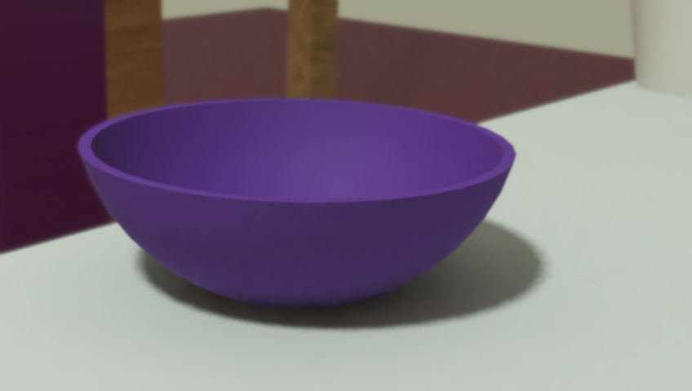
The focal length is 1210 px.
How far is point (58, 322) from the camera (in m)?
0.277
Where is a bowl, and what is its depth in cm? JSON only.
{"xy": [296, 164], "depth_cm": 34.9}
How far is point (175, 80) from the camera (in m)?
4.536
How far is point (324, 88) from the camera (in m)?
2.830
